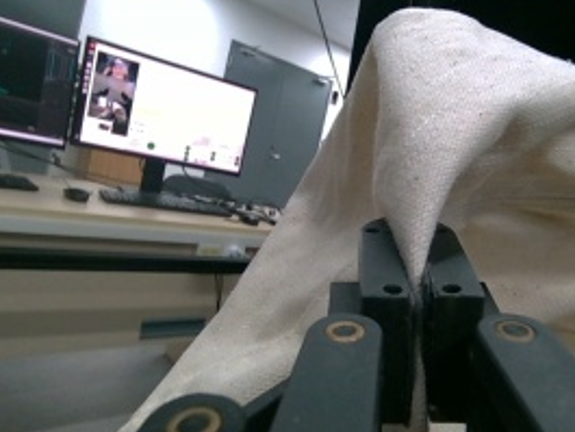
Q: Okay, how far behind the surface at (81, 328) does the surface at (152, 77) sit, in feet?
A: 1.2 ft
Q: How far from the camera would you say the surface at (42, 417) is, in feet?
A: 5.2 ft
Q: The surface at (222, 150) is how far from the camera, in feet?
A: 6.5 ft
Q: Estimate how far from the lens the surface at (74, 131) is. Report lengths in feet.
A: 5.6 ft
